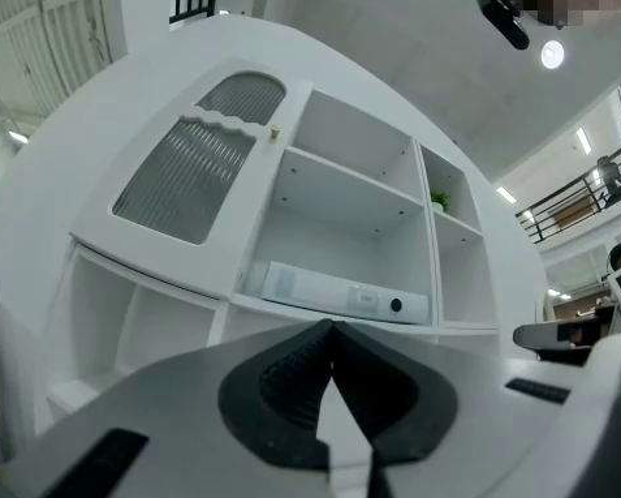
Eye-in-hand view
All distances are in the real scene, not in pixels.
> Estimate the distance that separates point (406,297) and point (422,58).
~13.0 feet
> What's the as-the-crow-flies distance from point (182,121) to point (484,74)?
~14.6 feet
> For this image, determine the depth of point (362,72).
~4.2 feet
